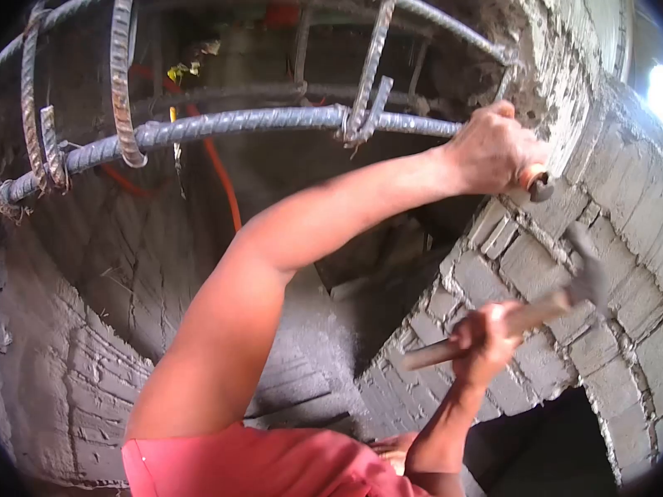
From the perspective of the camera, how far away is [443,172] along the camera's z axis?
0.798 ft

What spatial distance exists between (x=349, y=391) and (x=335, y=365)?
32.1 centimetres

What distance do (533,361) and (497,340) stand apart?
76.6 cm

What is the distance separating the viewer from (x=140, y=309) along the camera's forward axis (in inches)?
21.53

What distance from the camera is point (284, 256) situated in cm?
25.6

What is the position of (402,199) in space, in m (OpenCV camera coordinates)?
(0.074, -0.051, 0.255)

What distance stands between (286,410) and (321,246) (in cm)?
161.3

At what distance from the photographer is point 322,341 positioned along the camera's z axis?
2.590 metres

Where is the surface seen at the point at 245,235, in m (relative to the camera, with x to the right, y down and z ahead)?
(-0.092, -0.013, 0.262)

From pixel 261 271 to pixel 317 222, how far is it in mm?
75

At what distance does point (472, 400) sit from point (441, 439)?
9.2 cm

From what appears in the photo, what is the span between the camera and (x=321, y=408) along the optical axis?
1390 millimetres

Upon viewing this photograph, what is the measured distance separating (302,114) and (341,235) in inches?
5.37

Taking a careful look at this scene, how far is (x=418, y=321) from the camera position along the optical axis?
3.972ft

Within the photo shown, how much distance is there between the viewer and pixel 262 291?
0.762 ft

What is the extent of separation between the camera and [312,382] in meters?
1.718

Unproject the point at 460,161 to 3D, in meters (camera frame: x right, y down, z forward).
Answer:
(0.136, -0.092, 0.233)

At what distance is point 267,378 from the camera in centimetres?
172.1
